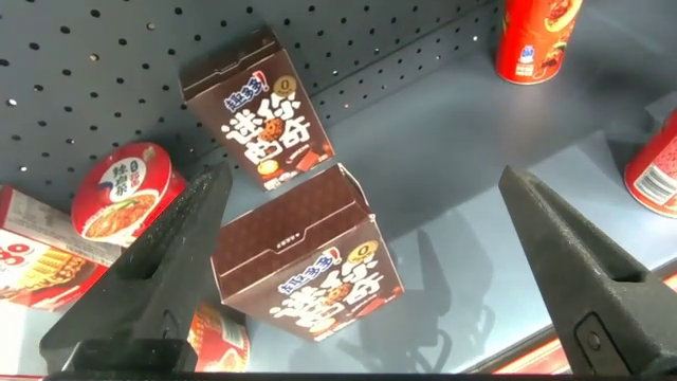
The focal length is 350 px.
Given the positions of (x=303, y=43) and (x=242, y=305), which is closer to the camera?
(x=242, y=305)

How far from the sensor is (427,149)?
1.215 ft

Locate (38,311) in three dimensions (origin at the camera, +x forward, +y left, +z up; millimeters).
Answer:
(385, 334, -134)

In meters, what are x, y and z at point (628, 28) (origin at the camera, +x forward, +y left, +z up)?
(0.389, -0.328, 0.185)

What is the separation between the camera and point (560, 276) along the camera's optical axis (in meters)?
0.083

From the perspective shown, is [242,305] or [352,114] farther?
[352,114]

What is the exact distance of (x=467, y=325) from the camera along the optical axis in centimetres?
27.8

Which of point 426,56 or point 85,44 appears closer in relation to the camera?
point 85,44

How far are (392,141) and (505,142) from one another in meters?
0.114

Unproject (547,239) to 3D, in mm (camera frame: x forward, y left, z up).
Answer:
(89, -54, -12)

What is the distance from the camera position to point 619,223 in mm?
288

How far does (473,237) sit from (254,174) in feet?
0.729

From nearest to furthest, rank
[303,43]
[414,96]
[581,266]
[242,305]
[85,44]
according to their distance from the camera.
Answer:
[581,266], [242,305], [85,44], [303,43], [414,96]

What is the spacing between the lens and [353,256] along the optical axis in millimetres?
200

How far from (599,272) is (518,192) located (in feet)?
0.121

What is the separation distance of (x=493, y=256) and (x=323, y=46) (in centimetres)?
25.2

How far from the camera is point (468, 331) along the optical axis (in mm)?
275

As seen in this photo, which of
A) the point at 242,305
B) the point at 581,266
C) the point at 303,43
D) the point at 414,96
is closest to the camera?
the point at 581,266

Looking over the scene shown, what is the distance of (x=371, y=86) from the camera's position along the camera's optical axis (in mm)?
401

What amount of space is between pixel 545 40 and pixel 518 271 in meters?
0.221

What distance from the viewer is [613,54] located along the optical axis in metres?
0.375

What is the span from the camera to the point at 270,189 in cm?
39.1

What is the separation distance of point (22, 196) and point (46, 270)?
7.5cm
